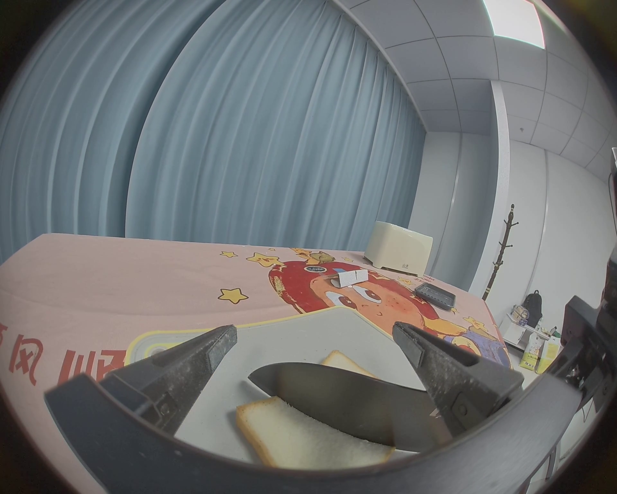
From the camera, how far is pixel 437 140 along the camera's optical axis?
205.3 centimetres

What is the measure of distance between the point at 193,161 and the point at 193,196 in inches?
6.66

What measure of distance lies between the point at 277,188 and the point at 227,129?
0.44m

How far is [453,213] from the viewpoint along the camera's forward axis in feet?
6.49

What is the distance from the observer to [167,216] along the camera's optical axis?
615 mm

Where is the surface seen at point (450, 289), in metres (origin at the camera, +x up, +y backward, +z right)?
(-0.161, -0.482, 0.519)

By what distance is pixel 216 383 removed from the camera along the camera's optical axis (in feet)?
0.28

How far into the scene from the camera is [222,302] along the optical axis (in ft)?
0.59

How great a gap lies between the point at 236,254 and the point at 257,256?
0.155 feet

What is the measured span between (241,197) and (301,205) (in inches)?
16.57

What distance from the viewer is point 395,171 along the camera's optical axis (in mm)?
1782

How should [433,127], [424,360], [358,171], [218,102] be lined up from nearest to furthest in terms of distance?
[424,360] < [218,102] < [358,171] < [433,127]

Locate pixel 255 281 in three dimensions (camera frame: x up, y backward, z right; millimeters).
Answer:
(-56, -256, -84)

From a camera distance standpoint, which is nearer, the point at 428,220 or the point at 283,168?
the point at 283,168

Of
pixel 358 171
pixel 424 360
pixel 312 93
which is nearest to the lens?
pixel 424 360

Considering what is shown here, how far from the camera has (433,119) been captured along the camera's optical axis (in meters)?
1.81

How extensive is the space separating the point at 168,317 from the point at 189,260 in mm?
151

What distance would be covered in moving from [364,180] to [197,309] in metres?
1.61

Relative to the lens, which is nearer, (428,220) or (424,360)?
(424,360)

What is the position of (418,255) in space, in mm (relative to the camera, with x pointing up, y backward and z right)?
(-37, -546, 406)

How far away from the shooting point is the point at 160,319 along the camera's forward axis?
117 mm

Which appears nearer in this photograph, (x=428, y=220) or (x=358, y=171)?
(x=358, y=171)

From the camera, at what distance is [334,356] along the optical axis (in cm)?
13.0
